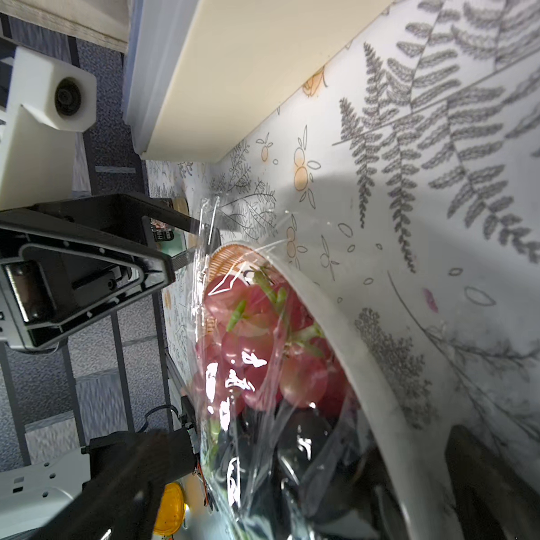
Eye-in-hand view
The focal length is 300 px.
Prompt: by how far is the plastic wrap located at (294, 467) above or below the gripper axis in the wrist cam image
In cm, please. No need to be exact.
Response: 1 cm down

